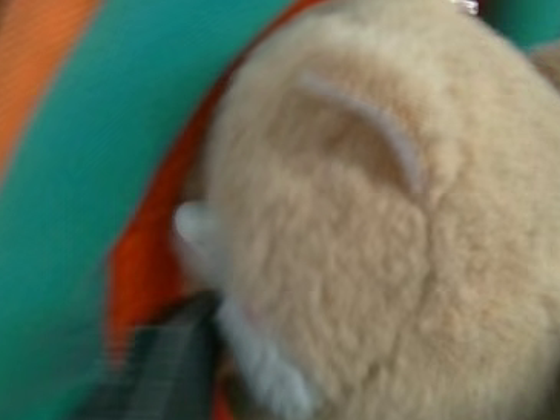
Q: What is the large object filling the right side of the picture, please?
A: It appears to be a tan, fuzzy plush toy.
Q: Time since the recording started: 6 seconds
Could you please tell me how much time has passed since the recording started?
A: 6 seconds
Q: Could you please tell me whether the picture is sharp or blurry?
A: The picture is blurry.
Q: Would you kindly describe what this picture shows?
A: A blurry close-up shows a tan plush toy with a curved ear-like flap and some white parts, against green and orange-red surfaces, with a dark object at the lower left.
Q: Quick sanity check: the plush ball @ (408, 236) more than 120 millimetres out from the camera?
A: no
Q: Depth to pixel (223, 388), please. No need to be exact.
A: 87 millimetres from the camera.
